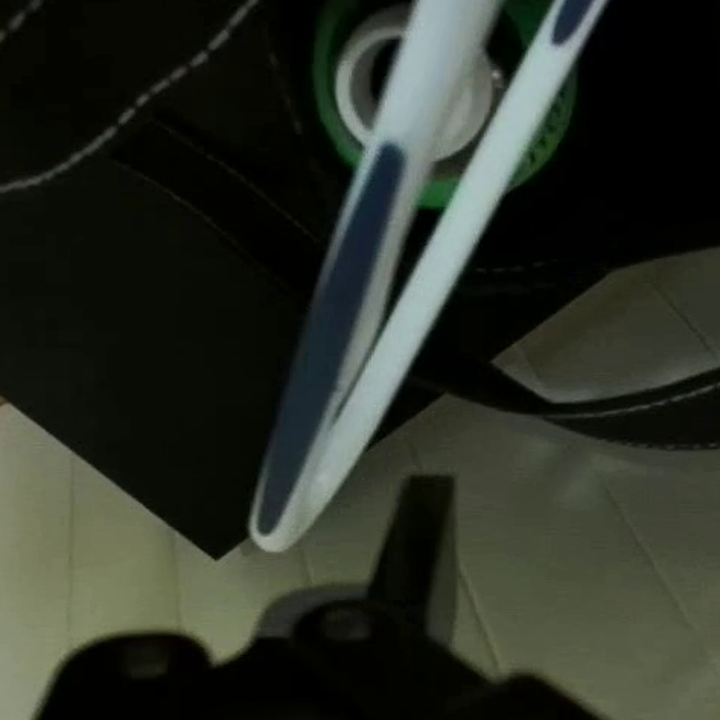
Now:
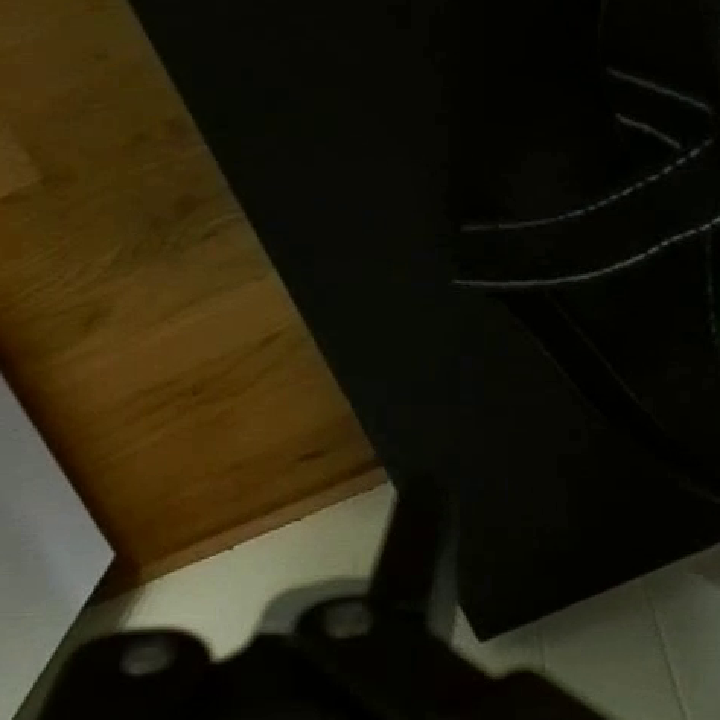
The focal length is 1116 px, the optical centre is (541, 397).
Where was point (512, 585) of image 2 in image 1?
[232, 487]
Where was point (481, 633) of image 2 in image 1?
[213, 555]
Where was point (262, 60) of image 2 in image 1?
out of view
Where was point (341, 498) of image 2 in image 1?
hidden
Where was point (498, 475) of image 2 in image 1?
[165, 366]
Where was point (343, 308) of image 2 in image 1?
out of view
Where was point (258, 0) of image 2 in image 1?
out of view
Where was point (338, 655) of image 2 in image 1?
on the gripper
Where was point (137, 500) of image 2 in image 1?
out of view
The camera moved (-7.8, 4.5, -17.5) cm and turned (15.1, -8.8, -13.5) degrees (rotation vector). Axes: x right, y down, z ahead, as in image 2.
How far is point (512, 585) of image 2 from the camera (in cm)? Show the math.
Match in image 1: (232, 487)
Lens distortion: small
Without the rotation = (232, 487) rotated by (-15.1, 8.8, 13.5) degrees = (352, 728)
Disparity in x = 352 - 512 = -160 px
Pixels from centre = 352 - 541 = -189 px
Depth = (focal length * move right - pixels from centre * move ahead) / disparity = (1116 * (-7.8) - (-189) * (-17.5)) / (-160) = (-8704.8 - 3307.5) / (-160) = -12012.3 / (-160) = 75.1 cm
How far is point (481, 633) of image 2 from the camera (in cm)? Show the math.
Match in image 1: (213, 555)
Lens distortion: small
Without the rotation = (213, 555) rotated by (-15.1, 8.8, 13.5) degrees = (313, 794)
Disparity in x = 313 - 481 = -168 px
Pixels from centre = 313 - 541 = -228 px
Depth = (focal length * move right - pixels from centre * move ahead) / disparity = (1116 * (-7.8) - (-228) * (-17.5)) / (-168) = (-8704.8 - 3990) / (-168) = -12694.8 / (-168) = 75.6 cm
